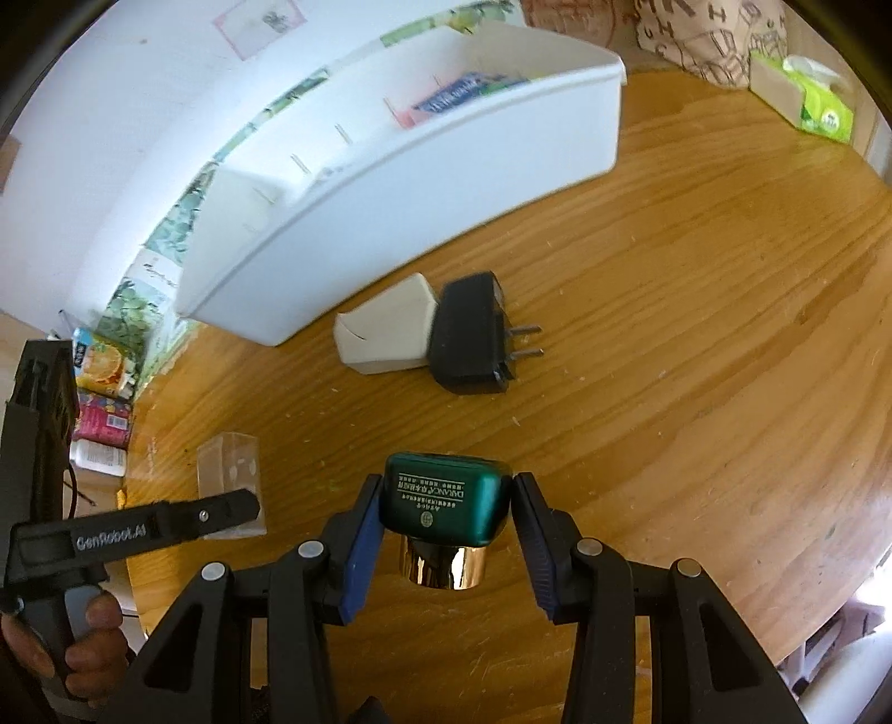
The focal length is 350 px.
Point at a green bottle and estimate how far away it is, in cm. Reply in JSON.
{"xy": [447, 504], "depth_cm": 9.2}
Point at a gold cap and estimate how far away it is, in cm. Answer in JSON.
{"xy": [435, 566], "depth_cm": 9.2}
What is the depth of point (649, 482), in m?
0.129
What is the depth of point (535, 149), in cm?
14.7
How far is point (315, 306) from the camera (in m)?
0.207
